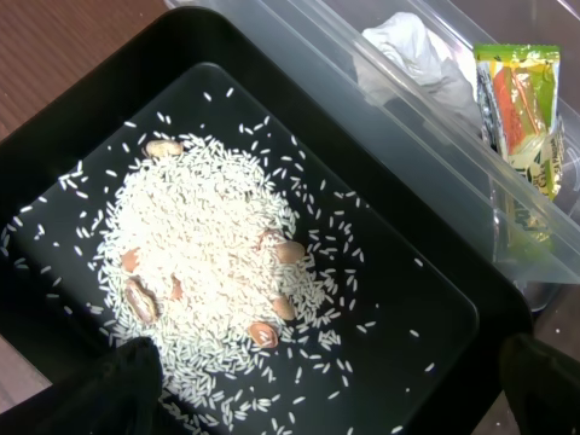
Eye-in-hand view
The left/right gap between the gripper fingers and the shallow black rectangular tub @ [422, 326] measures six centimetres right.
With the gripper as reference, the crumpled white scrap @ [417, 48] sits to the right.
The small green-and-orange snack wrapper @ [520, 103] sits twenty-two centimetres from the gripper's fingertips.
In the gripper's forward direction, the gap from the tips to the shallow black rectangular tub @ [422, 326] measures twelve centimetres.
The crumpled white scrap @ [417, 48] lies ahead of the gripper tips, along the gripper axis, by eighteen centimetres.
